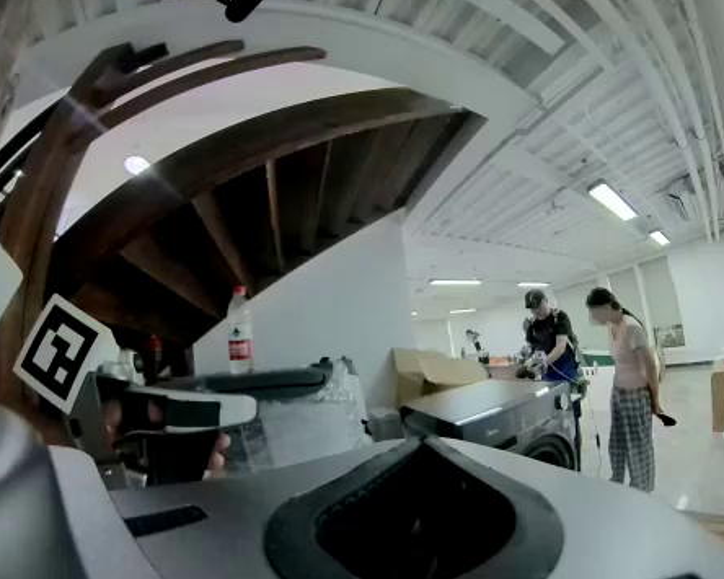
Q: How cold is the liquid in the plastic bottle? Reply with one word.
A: Unknown
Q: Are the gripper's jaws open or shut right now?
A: I can't tell for certain, because the jaws aren't clearly visible in this view.
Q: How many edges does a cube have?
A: A cube has twelve edges.
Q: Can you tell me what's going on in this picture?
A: A wide-angle view of a bright white room shows a dark wooden staircase overhead, a bottle with a red cap, an open cardboard box, and two people standing near equipment in the background.
Q: How far away does the machine @ (507, 415) sit from the point where this was shot in meters?
A: 0.612 metres
